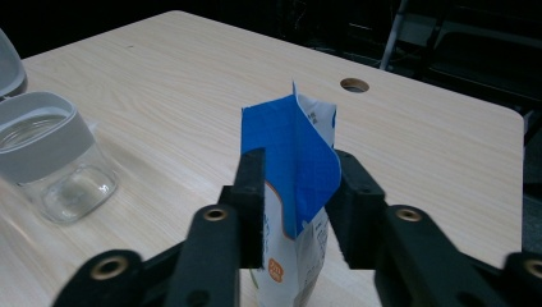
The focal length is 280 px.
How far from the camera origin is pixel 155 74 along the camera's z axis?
491 mm

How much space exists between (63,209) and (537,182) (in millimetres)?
1631

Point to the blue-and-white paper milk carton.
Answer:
(294, 192)

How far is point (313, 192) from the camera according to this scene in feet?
0.291

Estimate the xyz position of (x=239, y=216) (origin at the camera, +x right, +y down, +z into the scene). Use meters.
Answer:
(-0.008, 0.017, 0.074)

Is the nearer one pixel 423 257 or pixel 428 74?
pixel 423 257

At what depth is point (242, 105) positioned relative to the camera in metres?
0.430

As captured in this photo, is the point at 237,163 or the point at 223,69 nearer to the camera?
the point at 237,163

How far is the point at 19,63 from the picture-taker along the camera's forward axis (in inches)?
10.15

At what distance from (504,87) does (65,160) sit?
1.182 m

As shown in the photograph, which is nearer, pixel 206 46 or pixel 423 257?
pixel 423 257

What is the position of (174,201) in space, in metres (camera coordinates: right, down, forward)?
(-0.104, 0.052, 0.300)

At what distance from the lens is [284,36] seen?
1.963 metres

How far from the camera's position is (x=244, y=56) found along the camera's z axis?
0.551 m

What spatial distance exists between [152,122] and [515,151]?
19.89 inches

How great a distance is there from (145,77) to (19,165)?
1.001 feet

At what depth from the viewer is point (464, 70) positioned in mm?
981

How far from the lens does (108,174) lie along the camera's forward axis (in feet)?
1.033
